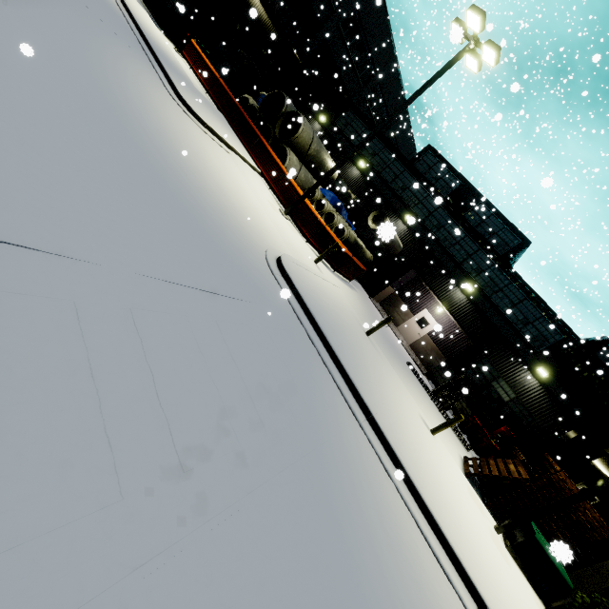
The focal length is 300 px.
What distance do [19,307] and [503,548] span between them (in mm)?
12426

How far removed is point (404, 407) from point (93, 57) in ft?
42.1

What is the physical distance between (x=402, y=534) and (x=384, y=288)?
17.2 m

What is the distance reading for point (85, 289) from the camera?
3.17 meters

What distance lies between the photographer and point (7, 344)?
2.31m

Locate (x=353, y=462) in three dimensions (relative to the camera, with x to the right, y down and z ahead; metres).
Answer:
(0.87, 2.83, 5.43)

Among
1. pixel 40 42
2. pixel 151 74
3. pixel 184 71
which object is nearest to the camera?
pixel 40 42

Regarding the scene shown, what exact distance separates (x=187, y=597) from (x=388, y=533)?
381 centimetres

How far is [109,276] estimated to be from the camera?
3553 mm

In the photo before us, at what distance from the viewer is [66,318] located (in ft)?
9.22

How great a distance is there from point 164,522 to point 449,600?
5.57m

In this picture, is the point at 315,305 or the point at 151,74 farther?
the point at 151,74

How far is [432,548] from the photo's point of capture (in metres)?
5.74

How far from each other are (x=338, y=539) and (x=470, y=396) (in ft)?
56.3

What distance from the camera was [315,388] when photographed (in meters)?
6.03

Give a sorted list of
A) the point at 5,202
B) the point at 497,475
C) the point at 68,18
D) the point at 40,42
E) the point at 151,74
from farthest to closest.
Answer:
the point at 151,74 → the point at 497,475 → the point at 68,18 → the point at 40,42 → the point at 5,202

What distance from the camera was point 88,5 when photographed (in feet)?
33.4

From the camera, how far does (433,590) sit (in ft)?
16.3

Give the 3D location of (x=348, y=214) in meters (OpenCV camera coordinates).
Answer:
(3.38, -6.86, 23.23)

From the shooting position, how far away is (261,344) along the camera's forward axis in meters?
5.39

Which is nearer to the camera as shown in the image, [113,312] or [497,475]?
[113,312]

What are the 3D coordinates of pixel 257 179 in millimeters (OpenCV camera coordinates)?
(-2290, -6084, 14805)

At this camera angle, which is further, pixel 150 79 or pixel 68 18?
pixel 150 79
